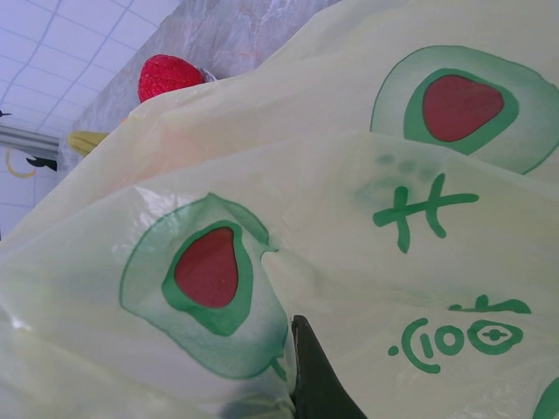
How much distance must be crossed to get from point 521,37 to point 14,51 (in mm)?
673

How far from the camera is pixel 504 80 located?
17.2 centimetres

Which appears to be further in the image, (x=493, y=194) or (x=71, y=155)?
(x=71, y=155)

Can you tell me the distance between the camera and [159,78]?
0.330m

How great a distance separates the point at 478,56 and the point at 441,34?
27 mm

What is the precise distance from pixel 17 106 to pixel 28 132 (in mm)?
107

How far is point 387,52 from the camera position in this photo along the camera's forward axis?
21.3cm

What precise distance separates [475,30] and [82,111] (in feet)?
2.466

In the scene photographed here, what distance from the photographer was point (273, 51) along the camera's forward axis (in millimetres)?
312

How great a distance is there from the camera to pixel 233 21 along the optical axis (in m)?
0.362

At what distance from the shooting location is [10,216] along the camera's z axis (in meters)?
0.728

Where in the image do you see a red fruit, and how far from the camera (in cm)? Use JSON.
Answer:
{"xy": [167, 77], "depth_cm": 33.1}

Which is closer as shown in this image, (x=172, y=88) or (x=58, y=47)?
(x=172, y=88)

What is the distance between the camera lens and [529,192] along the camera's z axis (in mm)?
158

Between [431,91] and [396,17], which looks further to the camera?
[396,17]

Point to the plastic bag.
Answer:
(349,175)

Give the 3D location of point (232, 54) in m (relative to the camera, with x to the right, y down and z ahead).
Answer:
(-0.052, -0.163, 0.356)

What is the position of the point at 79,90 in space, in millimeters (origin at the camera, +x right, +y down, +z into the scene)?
(-385, -227, 642)

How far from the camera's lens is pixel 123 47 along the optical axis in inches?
21.59
